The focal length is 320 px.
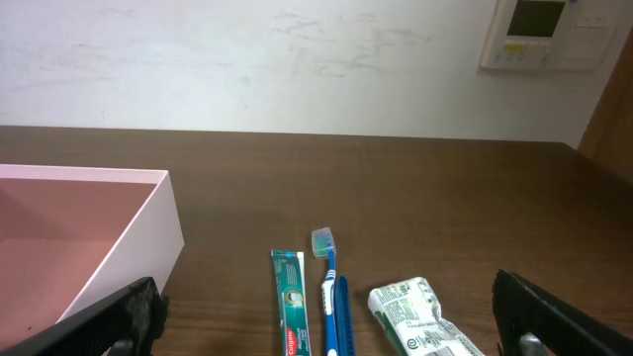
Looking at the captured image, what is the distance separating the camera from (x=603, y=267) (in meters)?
0.348

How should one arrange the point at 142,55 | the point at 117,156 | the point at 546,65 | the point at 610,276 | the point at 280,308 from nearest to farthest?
the point at 280,308, the point at 610,276, the point at 117,156, the point at 142,55, the point at 546,65

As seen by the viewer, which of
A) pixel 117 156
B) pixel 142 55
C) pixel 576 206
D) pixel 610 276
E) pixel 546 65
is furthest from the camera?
pixel 546 65

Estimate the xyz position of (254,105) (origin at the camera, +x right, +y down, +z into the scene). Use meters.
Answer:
(-0.109, -0.133, 0.594)

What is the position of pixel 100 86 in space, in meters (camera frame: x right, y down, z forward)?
(-0.379, -0.161, 0.565)

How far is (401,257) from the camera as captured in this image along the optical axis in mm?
346

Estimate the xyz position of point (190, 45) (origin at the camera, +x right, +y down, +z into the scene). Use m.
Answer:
(-0.208, -0.221, 0.538)

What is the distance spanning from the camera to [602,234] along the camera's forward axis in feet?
1.308

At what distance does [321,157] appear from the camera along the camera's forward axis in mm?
540

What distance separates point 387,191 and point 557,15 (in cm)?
42.9

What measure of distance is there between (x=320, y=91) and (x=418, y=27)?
7.74 inches

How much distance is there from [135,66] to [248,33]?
0.682 ft

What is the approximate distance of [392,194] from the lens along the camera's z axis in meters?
0.453

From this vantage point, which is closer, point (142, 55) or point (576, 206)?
point (576, 206)

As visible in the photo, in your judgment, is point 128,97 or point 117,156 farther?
point 128,97

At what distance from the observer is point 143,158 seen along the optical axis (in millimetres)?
506

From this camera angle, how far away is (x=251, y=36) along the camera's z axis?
0.534m

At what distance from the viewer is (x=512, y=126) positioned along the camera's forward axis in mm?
637

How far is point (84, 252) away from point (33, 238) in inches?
2.55

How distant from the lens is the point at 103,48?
0.534 meters

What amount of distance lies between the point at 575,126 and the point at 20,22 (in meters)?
1.018

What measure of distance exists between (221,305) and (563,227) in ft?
1.388
